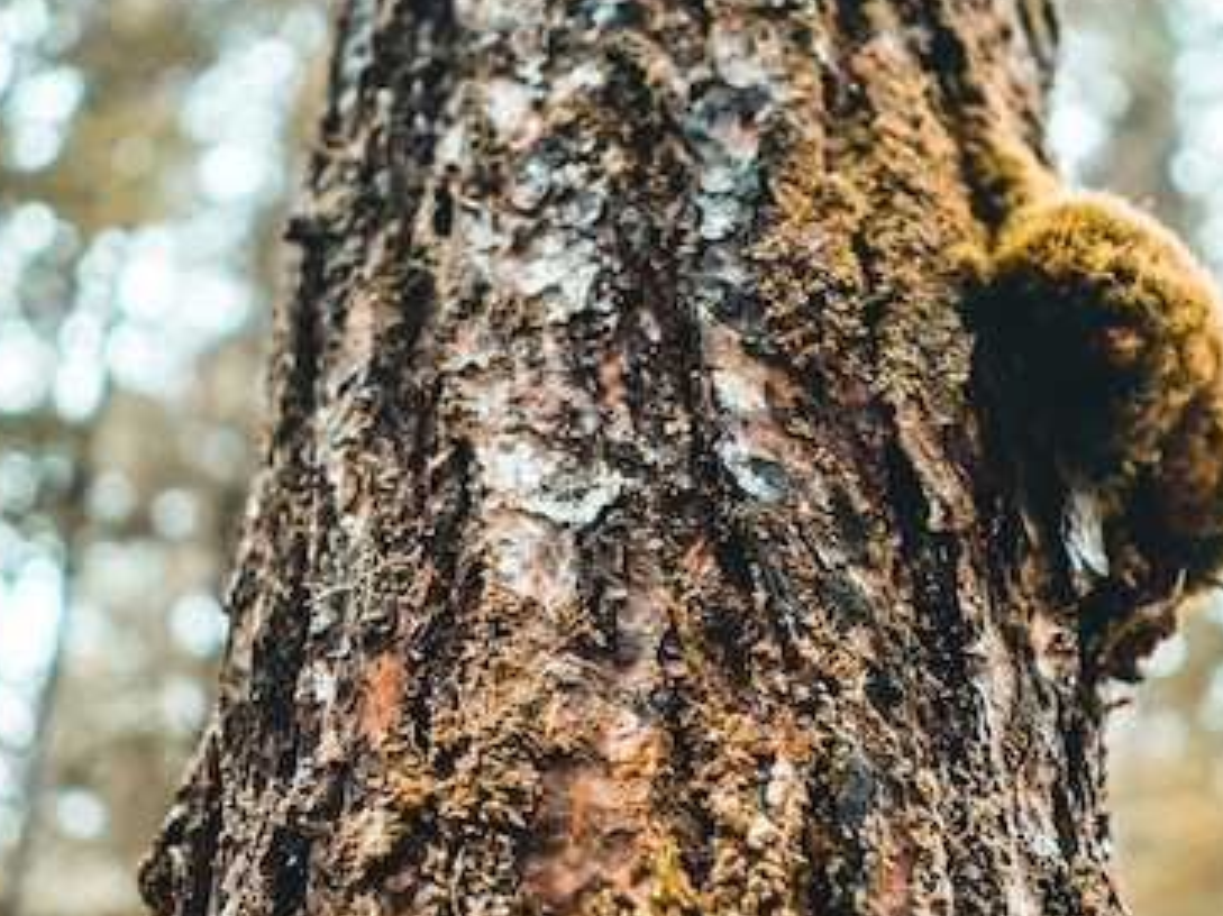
Guess how far the green moss clump near (1130, 382) is from the lens.
a: 449 mm
b: 289 mm
c: 697 mm
c
